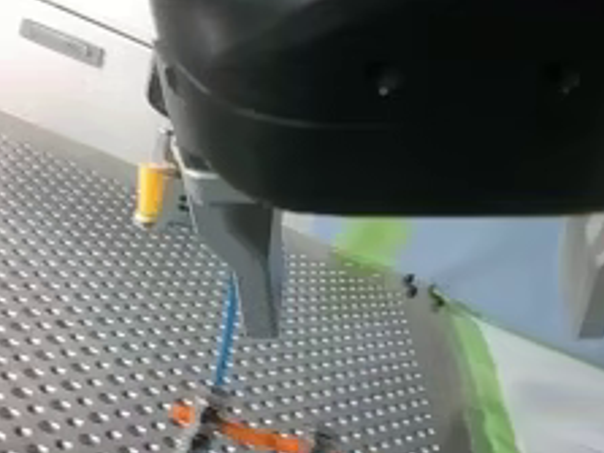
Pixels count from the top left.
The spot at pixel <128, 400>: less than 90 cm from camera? yes
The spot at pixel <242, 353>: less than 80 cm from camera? yes
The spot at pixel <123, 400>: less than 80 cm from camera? yes
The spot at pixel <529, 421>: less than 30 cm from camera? no
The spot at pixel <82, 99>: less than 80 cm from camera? no
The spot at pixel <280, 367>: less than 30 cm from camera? no
